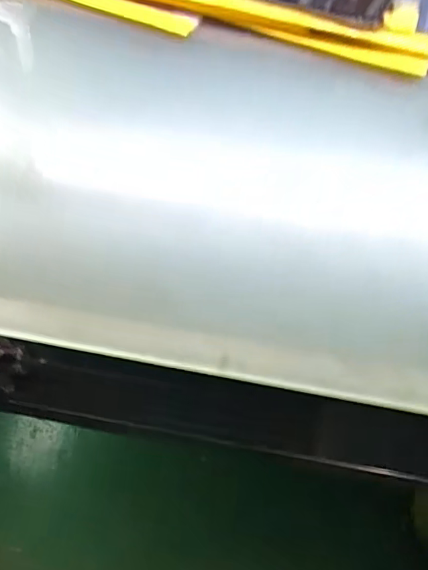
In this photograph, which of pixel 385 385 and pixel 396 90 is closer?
pixel 385 385

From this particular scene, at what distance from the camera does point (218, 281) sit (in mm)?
1142

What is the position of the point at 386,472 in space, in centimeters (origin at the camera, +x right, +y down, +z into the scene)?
(15.0, 17.2, 43.4)

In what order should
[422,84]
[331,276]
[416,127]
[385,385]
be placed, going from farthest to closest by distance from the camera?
[331,276] > [416,127] > [422,84] > [385,385]

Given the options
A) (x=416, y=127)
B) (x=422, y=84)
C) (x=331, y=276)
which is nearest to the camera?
(x=422, y=84)

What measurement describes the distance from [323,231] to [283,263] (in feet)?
0.398

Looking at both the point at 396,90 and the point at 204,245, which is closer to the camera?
the point at 396,90

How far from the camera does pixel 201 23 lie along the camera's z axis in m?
0.659

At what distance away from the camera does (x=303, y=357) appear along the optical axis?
1.142 ft

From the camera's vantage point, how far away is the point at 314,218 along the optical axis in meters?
0.960

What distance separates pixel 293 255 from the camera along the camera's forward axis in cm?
104.7

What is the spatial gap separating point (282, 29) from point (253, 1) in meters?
0.055

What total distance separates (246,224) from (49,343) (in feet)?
2.404

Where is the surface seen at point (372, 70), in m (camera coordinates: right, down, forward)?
(0.160, -0.212, 0.618)

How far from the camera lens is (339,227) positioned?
3.146ft

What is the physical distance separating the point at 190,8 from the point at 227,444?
1.724 feet

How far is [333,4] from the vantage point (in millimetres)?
650

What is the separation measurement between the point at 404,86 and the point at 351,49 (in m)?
0.072

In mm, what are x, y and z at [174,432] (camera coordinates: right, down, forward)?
(-38, 140, 430)

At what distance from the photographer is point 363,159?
805mm

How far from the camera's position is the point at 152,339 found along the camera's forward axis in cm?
34.5

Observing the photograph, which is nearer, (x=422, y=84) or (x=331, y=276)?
(x=422, y=84)

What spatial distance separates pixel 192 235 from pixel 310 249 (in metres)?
0.242
